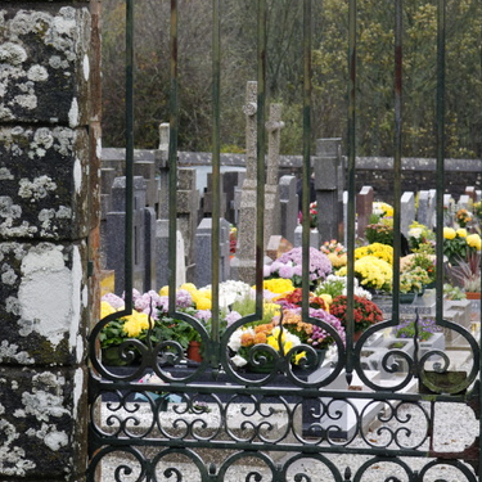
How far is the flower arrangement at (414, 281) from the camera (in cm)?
1073.8
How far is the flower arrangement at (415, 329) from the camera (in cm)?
884.8
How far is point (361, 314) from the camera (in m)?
7.84
